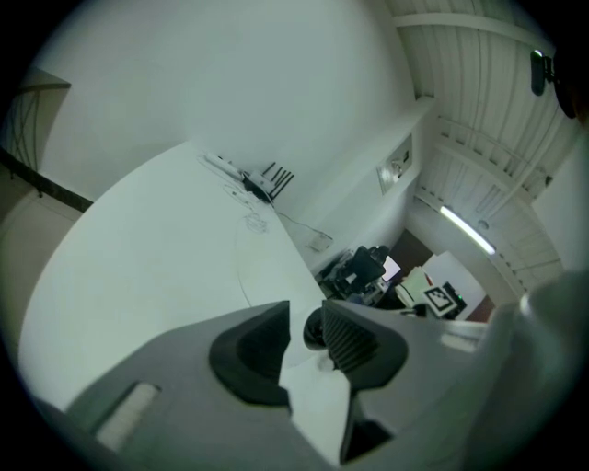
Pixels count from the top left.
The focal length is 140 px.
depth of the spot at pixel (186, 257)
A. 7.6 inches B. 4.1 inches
A.
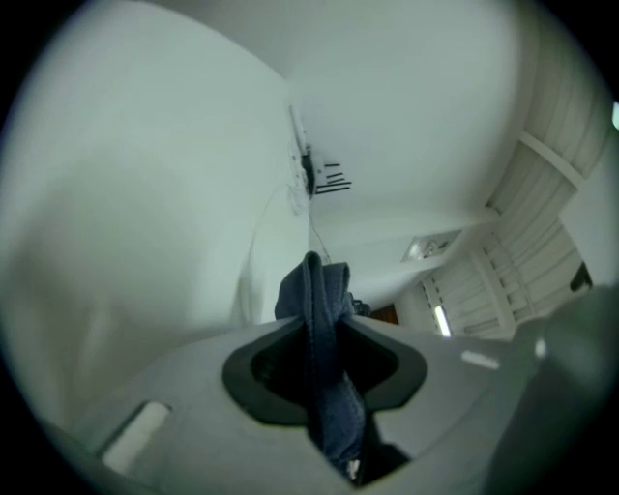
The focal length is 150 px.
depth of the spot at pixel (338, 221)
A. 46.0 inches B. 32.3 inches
A.
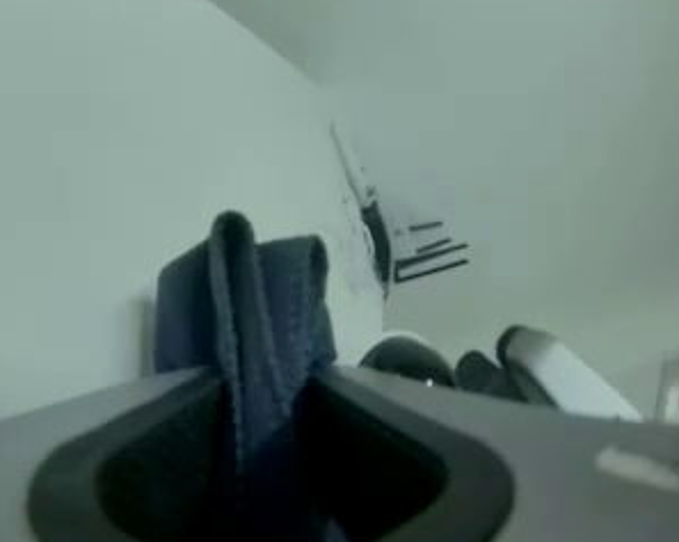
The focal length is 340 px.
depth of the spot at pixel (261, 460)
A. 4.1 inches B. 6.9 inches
A.
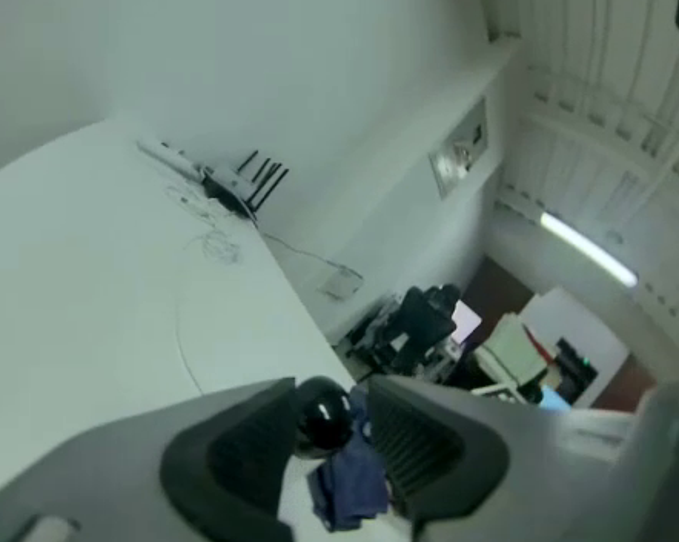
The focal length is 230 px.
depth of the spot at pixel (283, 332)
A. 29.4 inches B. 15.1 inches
B.
